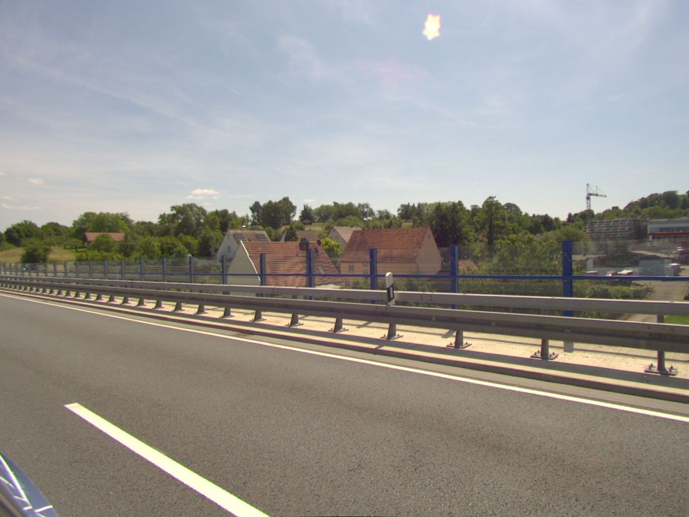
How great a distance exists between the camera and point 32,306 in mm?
17254

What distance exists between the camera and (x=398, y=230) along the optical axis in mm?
71317

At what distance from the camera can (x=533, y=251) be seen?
36.5 m

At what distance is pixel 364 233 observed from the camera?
75679 mm

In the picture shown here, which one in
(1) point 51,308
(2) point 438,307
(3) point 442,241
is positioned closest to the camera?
(2) point 438,307

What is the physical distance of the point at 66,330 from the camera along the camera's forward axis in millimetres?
10585

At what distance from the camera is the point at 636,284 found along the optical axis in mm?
68630

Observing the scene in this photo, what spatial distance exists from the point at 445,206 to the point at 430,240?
13.3 meters

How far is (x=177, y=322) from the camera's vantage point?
11398mm

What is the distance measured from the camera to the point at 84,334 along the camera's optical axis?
32.2 feet

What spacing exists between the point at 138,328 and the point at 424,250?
59138mm

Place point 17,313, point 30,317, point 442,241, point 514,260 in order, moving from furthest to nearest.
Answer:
point 442,241
point 514,260
point 17,313
point 30,317

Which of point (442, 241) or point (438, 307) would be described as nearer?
point (438, 307)

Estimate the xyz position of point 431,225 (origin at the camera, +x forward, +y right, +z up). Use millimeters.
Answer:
(79697, 16258, 5909)

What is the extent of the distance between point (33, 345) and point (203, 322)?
3489mm

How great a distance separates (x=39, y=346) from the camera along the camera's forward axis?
8378 mm

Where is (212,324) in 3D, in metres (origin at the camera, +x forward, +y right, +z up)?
(10.30, -3.14, -1.53)

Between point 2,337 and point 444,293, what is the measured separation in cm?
956

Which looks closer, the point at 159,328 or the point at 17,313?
the point at 159,328

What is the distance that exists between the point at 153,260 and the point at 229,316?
229 ft

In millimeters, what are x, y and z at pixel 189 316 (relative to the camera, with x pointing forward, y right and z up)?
(11938, -4268, -1550)

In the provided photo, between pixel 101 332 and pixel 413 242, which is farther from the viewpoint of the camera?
pixel 413 242

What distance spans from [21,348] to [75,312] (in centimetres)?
743
